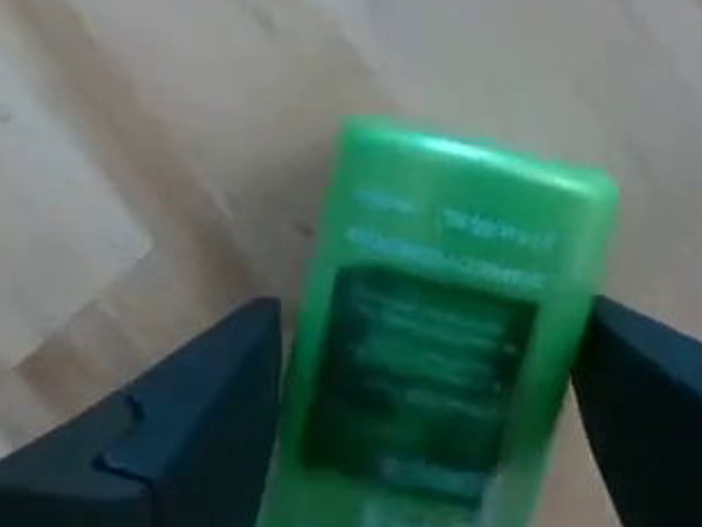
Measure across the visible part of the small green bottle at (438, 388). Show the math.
Real span ~ 3.3 cm
Edge pixels: (291, 355), (559, 416)
Span in the image = sqrt((559 - 291)**2 + (416 - 355)**2) = 275 px
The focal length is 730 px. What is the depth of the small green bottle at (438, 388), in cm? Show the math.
Depth = focal length * real span / span in the image = 730 * 3.3 / 275 = 8.8 cm
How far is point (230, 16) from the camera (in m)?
0.104
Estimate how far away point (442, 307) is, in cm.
8.6
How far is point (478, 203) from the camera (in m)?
0.084
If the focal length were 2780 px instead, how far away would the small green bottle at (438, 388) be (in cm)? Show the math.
Depth = focal length * real span / span in the image = 2780 * 3.3 / 275 = 33.4 cm
